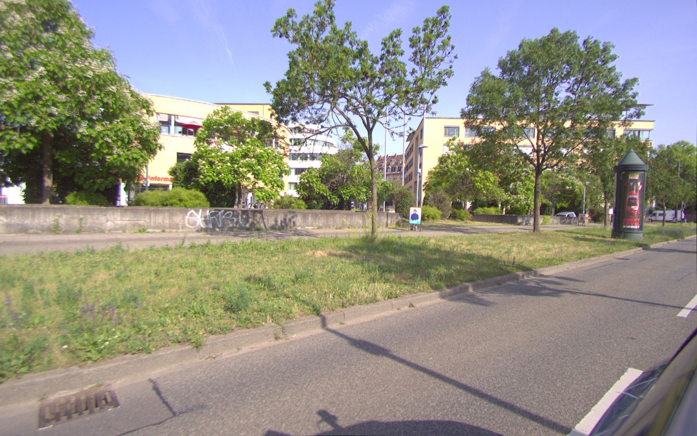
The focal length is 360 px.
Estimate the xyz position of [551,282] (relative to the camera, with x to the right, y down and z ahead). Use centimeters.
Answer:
(467, 148, 809)

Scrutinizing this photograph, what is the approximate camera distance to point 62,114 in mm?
13157

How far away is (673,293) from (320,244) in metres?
7.98

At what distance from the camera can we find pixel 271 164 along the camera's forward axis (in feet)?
73.6

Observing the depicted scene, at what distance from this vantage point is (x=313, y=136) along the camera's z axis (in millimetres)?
11056

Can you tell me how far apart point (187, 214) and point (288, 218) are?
14.9 ft

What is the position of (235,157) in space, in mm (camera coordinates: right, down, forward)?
(-5828, -2912, 19320)

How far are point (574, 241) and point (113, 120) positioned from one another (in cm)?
2089

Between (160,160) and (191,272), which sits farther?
(160,160)

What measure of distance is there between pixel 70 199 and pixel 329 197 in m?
14.5

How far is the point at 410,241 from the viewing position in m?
12.6

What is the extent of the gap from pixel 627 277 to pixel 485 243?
543cm

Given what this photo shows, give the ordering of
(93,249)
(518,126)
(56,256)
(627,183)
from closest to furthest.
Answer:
1. (56,256)
2. (93,249)
3. (518,126)
4. (627,183)

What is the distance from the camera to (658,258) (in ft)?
43.9

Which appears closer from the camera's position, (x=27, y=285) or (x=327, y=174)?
(x=27, y=285)

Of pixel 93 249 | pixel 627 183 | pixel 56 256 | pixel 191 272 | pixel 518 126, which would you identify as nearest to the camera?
pixel 191 272

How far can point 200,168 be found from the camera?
1920 centimetres

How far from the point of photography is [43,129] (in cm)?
1289

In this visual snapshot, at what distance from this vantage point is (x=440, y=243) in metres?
12.3

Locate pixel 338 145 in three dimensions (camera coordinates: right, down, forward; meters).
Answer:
(-0.41, -4.74, 26.15)

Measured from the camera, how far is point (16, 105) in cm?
1247

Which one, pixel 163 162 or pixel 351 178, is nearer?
pixel 351 178

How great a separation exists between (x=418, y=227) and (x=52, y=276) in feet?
58.8
